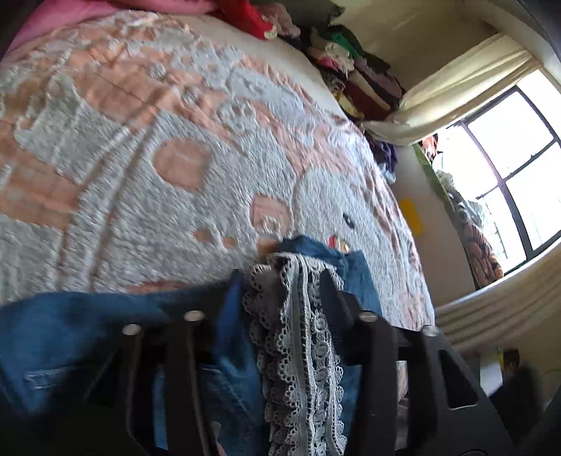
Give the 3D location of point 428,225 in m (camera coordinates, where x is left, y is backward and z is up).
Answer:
(-1.194, -1.448, -0.010)

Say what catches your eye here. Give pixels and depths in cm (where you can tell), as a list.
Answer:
- blue pants [63,337]
- window [508,158]
- pink-and-white bedspread [175,140]: 15.9 cm

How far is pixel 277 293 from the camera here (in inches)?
4.85

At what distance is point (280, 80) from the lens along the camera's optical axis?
1.420 ft

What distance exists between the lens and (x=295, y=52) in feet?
3.37

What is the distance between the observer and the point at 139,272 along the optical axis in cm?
10.3

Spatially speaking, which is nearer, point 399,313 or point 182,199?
point 182,199

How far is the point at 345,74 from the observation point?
1.31 metres

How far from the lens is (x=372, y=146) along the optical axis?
144.3 cm

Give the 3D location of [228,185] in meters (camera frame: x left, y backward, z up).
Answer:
(0.044, -0.179, 0.033)

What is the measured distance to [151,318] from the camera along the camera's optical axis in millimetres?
86

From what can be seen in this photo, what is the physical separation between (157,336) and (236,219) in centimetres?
11.6

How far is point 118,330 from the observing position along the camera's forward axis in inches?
2.83

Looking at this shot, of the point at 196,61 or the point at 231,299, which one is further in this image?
the point at 196,61

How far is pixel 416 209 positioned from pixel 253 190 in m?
1.76

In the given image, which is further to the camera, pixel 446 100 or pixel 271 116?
pixel 446 100

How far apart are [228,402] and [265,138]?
0.27m

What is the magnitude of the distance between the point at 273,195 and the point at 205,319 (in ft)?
0.51
